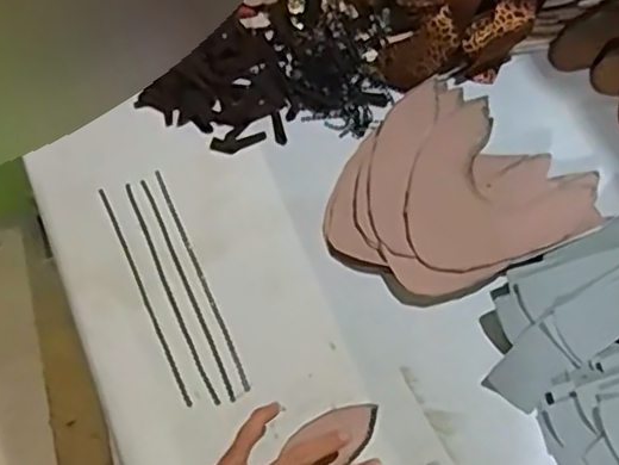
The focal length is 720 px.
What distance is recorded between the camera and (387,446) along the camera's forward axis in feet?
2.03

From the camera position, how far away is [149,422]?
0.63m

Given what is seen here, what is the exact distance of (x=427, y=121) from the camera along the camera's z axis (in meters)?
0.71

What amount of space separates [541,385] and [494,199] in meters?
0.18

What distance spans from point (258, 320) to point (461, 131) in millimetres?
273

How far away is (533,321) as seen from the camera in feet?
2.04

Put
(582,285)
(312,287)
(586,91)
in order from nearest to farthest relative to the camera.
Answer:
(582,285)
(312,287)
(586,91)

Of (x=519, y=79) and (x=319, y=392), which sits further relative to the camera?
(x=519, y=79)

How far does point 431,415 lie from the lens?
0.63 m

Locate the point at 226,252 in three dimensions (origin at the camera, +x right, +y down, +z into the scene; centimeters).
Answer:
(-8.0, 1.9, 69.9)

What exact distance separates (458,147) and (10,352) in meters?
1.24

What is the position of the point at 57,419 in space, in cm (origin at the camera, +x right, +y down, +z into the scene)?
(-49.1, 36.3, 142.2)

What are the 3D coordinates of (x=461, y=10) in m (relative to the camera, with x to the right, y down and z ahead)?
(0.151, -0.220, 0.710)

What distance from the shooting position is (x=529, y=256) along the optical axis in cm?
65.1

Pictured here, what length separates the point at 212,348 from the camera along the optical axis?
0.66m

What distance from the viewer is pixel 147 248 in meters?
0.70

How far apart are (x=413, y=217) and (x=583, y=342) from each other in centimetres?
18.9

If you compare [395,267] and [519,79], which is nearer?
[395,267]

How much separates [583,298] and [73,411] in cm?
111.7

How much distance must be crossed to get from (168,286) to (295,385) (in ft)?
0.51

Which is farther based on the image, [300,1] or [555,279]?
[300,1]

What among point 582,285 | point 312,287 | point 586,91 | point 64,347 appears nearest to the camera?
point 582,285

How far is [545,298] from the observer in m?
0.62
